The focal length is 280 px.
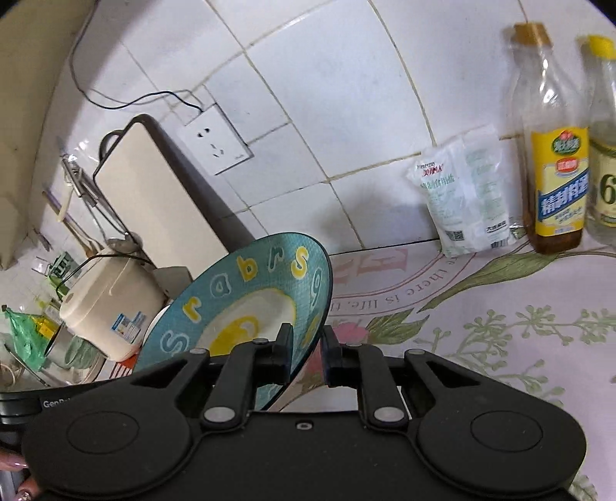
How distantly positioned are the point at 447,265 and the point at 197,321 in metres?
0.302

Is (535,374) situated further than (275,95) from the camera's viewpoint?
No

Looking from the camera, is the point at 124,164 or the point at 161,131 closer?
the point at 161,131

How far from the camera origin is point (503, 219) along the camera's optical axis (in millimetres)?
275

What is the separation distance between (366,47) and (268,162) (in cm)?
20.7

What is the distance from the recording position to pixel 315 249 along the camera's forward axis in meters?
0.189

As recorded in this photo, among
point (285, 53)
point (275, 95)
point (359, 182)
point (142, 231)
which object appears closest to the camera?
point (285, 53)

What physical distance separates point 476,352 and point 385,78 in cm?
30.0

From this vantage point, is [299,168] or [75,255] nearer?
[299,168]

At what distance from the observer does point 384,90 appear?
0.847 feet

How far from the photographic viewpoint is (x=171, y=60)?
278mm

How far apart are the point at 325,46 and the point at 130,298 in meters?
0.638

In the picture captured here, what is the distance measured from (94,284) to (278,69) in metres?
0.566

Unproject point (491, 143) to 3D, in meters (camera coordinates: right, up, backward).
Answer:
(0.202, 0.136, -0.240)

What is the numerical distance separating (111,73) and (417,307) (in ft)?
1.873

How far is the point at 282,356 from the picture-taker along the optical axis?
9.9cm

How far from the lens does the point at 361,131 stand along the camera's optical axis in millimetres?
306

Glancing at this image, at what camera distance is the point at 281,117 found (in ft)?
1.050

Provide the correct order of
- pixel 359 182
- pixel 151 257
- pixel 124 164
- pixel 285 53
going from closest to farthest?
1. pixel 285 53
2. pixel 359 182
3. pixel 124 164
4. pixel 151 257

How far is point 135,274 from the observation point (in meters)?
0.613

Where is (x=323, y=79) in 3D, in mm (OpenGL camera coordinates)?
(23, 209, -268)

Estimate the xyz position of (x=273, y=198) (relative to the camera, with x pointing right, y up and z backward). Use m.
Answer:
(-0.046, 0.108, -0.432)

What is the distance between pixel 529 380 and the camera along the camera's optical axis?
0.639 feet
